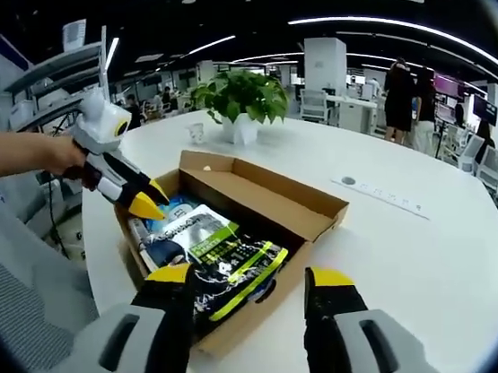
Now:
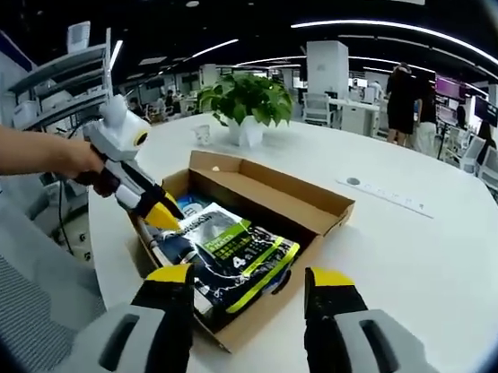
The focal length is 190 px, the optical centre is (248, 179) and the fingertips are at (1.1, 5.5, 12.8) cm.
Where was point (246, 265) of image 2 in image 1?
[232, 271]
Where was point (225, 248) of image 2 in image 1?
[212, 252]
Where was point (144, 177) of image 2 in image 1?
[128, 166]
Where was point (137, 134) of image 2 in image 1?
[117, 125]
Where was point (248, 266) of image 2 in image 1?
[234, 272]
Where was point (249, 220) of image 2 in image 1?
[237, 223]
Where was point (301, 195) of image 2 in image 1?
[294, 196]
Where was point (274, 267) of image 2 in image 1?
[260, 274]
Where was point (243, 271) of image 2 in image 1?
[229, 276]
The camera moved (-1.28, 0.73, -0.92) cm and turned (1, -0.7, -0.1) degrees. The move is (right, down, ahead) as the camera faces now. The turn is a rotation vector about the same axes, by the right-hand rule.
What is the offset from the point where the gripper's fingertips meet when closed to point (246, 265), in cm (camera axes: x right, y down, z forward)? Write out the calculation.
Match in image 1: (232, 271)
Lens distortion: too large to triangulate
Estimated depth: about 19.3 cm
Right of the camera: about -0.3 cm
Down from the camera: about 9.5 cm
From the fingertips = (right, down, depth) - fingertips = (-0.3, 9.5, 19.3) - (1.1, 5.5, 12.8) = (-1.4, 4.0, 6.5) cm
If I closed now, would that point be between the fingertips? no
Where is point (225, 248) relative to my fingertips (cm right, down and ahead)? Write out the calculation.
Match in image 1: (212, 252)
Lens distortion: too large to triangulate
Estimated depth: about 21.8 cm
Right of the camera: about -2.7 cm
Down from the camera: about 8.4 cm
From the fingertips = (right, down, depth) - fingertips = (-2.7, 8.4, 21.8) - (1.1, 5.5, 12.8) = (-3.8, 2.9, 9.0) cm
If I closed now, would that point be between the fingertips? no
